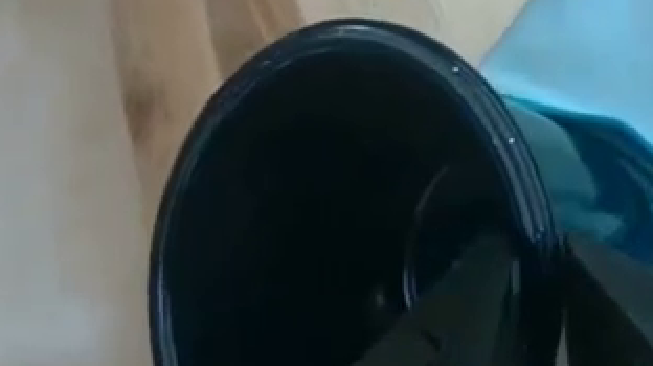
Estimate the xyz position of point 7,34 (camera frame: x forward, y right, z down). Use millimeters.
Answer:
(315, -132, -64)

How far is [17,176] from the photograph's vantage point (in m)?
0.30

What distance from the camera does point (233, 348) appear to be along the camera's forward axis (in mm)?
158

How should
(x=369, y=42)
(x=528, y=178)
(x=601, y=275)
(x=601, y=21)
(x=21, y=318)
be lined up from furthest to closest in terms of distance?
(x=21, y=318), (x=601, y=21), (x=369, y=42), (x=528, y=178), (x=601, y=275)

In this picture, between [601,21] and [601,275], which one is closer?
[601,275]

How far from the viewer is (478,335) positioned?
70 mm

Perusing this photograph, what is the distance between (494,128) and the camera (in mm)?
109

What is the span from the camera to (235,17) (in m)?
0.27

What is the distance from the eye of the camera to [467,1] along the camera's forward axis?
0.22m

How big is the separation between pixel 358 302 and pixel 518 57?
0.09m

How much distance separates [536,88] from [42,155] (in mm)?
202

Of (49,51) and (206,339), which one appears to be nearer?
(206,339)

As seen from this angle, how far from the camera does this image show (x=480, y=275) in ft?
0.28

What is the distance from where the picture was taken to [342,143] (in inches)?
6.45

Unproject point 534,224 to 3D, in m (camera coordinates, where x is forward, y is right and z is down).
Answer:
(0.101, 0.032, 0.007)

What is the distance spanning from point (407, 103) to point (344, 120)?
16 millimetres

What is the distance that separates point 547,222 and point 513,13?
0.13 meters

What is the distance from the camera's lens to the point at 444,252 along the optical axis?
170 millimetres

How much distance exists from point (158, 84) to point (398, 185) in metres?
0.14

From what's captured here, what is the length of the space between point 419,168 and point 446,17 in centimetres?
8.2

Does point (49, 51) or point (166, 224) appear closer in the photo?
point (166, 224)

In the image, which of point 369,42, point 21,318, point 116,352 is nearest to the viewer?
point 369,42

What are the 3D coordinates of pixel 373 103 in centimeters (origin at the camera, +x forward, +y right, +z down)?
(15.6, 1.1, -1.8)
